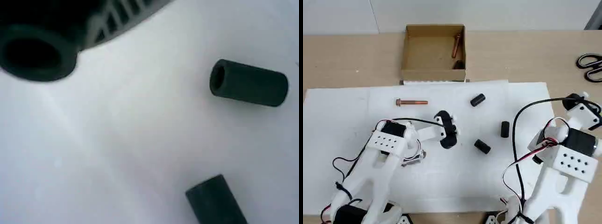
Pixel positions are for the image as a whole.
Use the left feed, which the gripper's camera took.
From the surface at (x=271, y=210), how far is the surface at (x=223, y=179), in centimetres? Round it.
5 centimetres or so.
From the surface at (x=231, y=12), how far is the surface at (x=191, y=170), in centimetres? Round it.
10 centimetres or so.
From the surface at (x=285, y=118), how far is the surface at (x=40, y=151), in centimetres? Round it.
14 centimetres or so.
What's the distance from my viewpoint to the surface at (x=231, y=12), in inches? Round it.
I'd say 5 inches.
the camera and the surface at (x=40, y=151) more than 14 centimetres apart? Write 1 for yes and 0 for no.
0
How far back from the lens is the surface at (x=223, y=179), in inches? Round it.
That's 4 inches.
